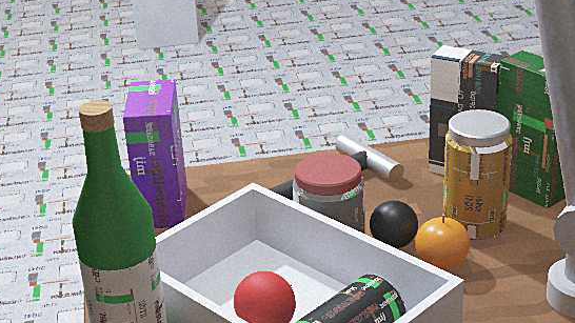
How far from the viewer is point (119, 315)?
3.217 ft

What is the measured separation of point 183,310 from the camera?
1058 millimetres

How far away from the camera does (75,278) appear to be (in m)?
2.59

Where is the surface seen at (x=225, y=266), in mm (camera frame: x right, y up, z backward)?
(-72, -123, -1207)

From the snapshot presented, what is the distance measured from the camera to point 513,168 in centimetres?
130.8

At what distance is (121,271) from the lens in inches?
37.67

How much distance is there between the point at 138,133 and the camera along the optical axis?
1222mm

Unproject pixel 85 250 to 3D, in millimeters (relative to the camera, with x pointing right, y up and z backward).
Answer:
(-187, -83, -953)

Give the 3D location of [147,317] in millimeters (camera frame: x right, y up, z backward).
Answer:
(-135, -151, -995)

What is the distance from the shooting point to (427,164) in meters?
1.40

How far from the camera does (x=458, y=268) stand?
3.901 ft

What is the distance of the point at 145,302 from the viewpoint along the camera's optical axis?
986 mm
